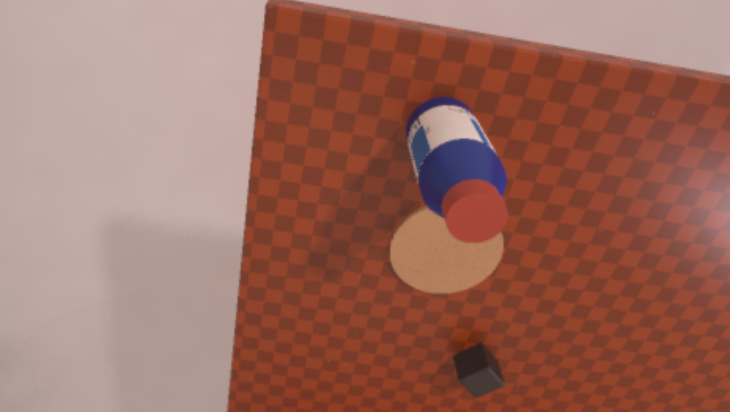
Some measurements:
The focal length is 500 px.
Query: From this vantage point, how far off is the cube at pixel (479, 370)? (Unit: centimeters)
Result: 43.5 centimeters
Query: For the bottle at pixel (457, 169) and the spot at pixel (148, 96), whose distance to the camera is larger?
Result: the spot at pixel (148, 96)
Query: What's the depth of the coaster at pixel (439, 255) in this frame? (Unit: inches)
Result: 15.6 inches
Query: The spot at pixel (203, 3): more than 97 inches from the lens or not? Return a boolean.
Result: false
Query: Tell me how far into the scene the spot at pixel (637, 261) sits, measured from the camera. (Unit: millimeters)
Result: 411 millimeters
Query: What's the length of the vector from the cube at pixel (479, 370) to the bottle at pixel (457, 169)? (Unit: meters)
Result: 0.238 meters
